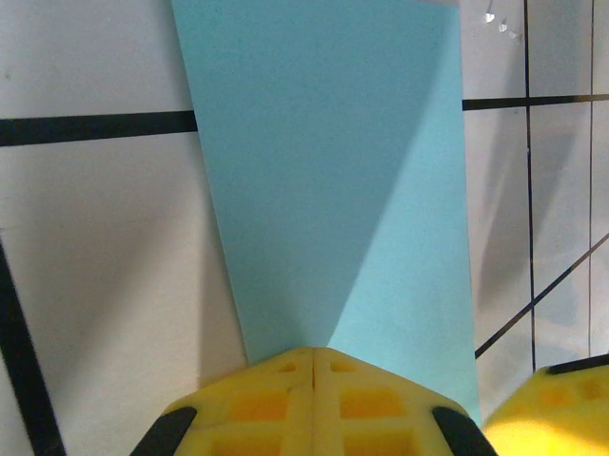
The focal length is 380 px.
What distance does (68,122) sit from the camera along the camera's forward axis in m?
0.060

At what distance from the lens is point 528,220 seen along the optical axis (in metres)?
0.181

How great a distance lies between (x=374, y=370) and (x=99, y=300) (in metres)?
0.054

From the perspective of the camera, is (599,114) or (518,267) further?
(599,114)

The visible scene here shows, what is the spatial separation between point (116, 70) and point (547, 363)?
250 millimetres

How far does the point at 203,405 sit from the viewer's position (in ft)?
0.214

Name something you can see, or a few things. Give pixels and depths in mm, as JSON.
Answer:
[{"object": "paper", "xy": [333, 170], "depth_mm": 97}]

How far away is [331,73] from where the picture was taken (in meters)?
0.094

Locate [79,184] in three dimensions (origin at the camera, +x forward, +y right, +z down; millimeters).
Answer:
(62, -37, -8)

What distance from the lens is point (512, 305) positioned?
176 mm

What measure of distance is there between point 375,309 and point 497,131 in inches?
3.82

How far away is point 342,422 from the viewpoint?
0.060 metres

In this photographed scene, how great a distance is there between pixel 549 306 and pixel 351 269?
0.165 metres

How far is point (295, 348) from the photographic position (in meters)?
0.090

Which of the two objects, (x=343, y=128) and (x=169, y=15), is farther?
(x=343, y=128)

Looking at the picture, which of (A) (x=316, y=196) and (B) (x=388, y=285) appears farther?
(B) (x=388, y=285)

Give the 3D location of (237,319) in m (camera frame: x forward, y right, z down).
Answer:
(0.082, -0.014, 0.020)

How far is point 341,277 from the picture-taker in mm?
101
